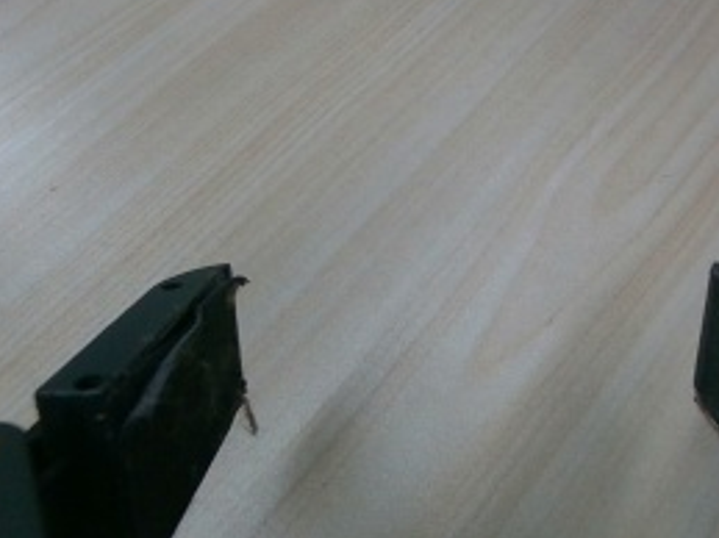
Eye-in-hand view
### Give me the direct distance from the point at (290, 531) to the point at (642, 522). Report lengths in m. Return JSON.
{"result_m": 0.065}

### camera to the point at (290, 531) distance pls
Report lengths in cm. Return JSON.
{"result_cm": 11.6}

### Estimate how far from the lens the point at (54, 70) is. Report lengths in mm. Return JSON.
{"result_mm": 191}

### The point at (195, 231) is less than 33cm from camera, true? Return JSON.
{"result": true}

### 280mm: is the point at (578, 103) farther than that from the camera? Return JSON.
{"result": false}

